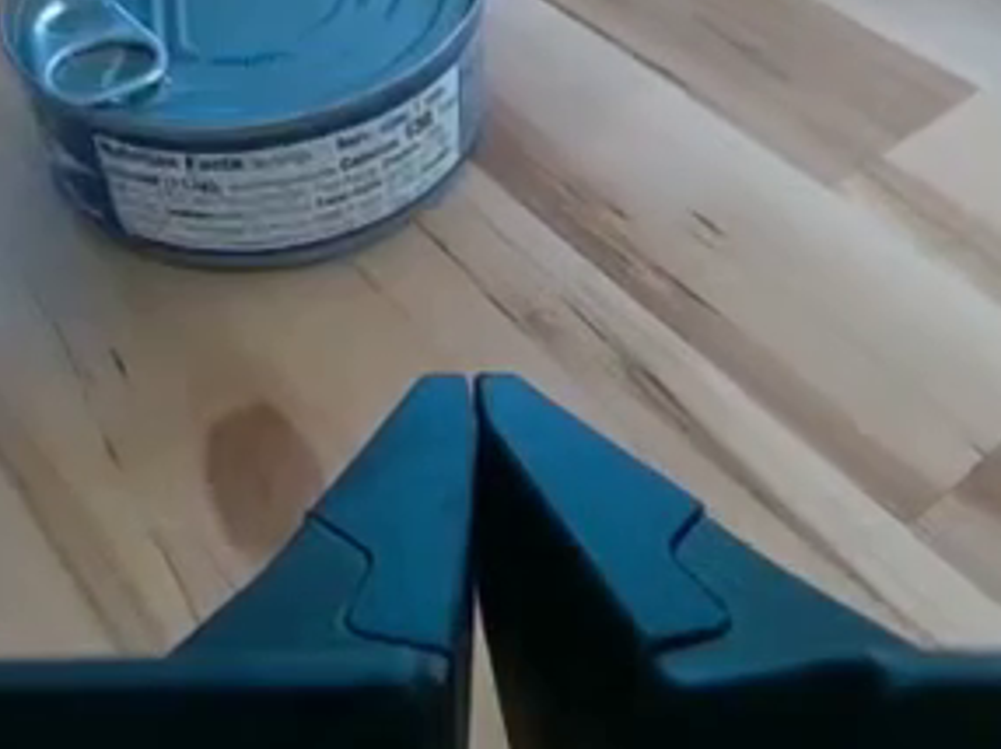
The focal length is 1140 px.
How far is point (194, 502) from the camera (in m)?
0.163
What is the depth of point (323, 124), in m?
0.178
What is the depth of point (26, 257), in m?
0.201
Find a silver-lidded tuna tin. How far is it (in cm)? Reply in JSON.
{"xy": [239, 8], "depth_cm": 19.6}
